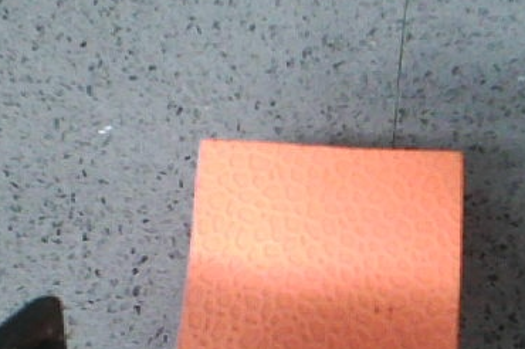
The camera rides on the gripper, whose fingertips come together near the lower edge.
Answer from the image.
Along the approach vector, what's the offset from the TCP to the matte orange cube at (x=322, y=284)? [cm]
3.5 centimetres
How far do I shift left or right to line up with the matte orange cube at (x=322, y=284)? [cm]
0.5 centimetres to the right
